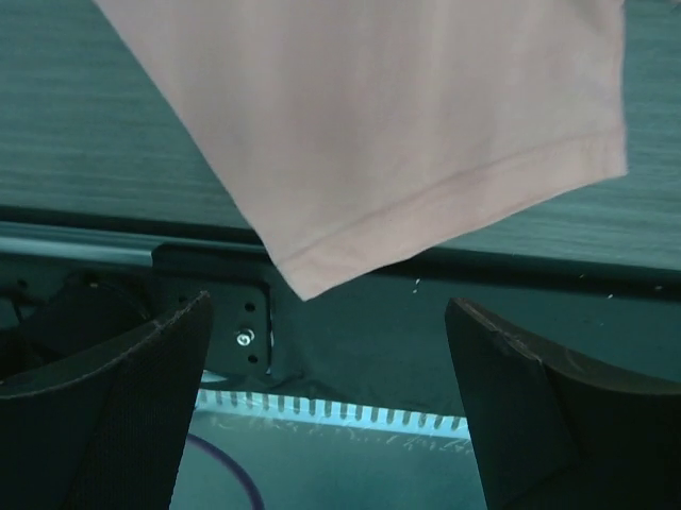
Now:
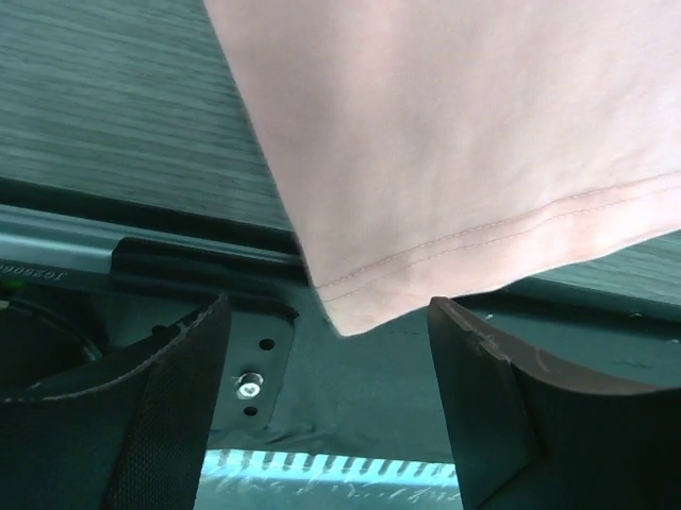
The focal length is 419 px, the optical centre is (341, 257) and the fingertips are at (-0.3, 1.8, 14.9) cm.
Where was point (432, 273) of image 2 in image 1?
[358, 248]
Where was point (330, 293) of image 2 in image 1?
[285, 269]
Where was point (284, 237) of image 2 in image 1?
[253, 233]
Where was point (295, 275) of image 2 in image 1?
[264, 258]
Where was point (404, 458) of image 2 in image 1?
[388, 406]
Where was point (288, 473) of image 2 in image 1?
[299, 415]
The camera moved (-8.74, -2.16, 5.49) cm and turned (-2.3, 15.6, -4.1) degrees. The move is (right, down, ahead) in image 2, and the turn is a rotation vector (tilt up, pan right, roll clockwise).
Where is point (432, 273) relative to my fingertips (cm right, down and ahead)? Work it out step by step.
Match in image 1: (358, 248)
Lens distortion: small
Corrected for the turn = (358, 248) rotated by (2.3, -15.6, 4.1) degrees = (243, 228)
Parallax in x = 243 - 432 = -189 px
Pixels from centre = 243 - 341 = -98 px
Depth = (focal length * move right - pixels from centre * move ahead) / parallax = (419 * (-8.74) - (-98) * 5.49) / (-189) = (-3662.06 - (-538.02)) / (-189) = -3124.04 / (-189) = 16.5 cm
Right of the camera = (x - centre x) * depth / focal length = (432 - 341) * 16.5 / 419 = 3.6 cm
Down from the camera = (y - centre y) * depth / focal length = (273 - 257) * 16.5 / 419 = 0.6 cm
From the fingertips = (right, down, depth) - fingertips = (3.6, 0.6, 16.5) - (-0.3, 1.8, 14.9) = (3.9, -1.2, 1.6) cm
Would closing now pinch that exact spot? no
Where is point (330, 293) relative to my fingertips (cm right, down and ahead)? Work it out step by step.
Match in image 1: (285, 269)
Lens distortion: small
Corrected for the turn = (285, 269) rotated by (2.3, -15.6, 4.1) degrees = (161, 244)
Parallax in x = 161 - 330 = -169 px
Pixels from centre = 161 - 341 = -180 px
Depth = (focal length * move right - pixels from centre * move ahead) / parallax = (419 * (-8.74) - (-180) * 5.49) / (-169) = (-3662.06 - (-988.2)) / (-169) = -2673.86 / (-169) = 15.8 cm
Right of the camera = (x - centre x) * depth / focal length = (330 - 341) * 15.8 / 419 = -0.4 cm
Down from the camera = (y - centre y) * depth / focal length = (293 - 257) * 15.8 / 419 = 1.4 cm
From the fingertips = (right, down, depth) - fingertips = (-0.4, 1.4, 15.8) - (-0.3, 1.8, 14.9) = (-0.1, -0.4, 0.9) cm
Would closing now pinch that exact spot? maybe
